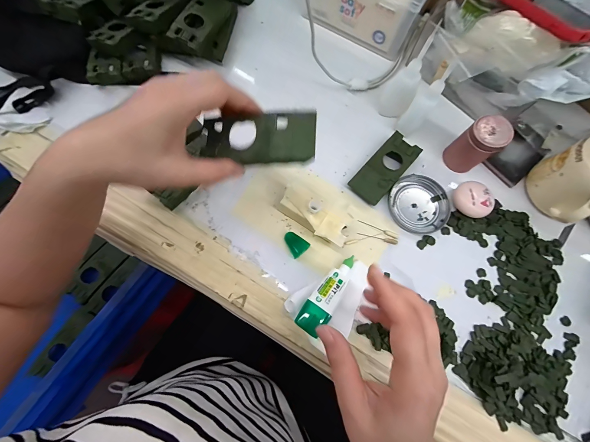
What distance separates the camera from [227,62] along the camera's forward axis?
0.401 meters

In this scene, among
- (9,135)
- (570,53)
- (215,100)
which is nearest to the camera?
(215,100)

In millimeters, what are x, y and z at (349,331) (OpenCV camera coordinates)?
(62, 125, 296)

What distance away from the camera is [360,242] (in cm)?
33.0

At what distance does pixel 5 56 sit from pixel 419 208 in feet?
1.894

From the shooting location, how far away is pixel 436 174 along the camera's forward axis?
0.362 meters

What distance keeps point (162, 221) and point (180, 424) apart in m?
0.208

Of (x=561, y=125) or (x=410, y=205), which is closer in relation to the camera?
(x=410, y=205)

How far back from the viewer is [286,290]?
0.308 metres

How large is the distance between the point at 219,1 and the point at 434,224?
435mm

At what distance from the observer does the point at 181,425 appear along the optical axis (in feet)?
0.716

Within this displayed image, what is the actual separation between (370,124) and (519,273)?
27.2cm

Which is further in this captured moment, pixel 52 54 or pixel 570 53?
pixel 52 54

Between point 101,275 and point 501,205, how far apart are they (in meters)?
0.612

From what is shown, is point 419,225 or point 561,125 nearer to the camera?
point 419,225

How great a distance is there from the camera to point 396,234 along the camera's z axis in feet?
1.091

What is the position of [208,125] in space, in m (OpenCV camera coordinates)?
(-0.081, -0.090, 0.244)

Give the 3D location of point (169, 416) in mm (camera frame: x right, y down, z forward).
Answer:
(-105, 164, 219)

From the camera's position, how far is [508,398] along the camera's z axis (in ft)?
0.896

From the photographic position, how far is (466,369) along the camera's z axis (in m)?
0.288

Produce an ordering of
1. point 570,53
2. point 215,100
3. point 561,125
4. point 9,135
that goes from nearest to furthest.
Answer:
point 215,100 → point 570,53 → point 9,135 → point 561,125

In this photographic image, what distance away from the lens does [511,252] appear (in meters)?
0.329

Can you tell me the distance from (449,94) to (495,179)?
0.465 ft
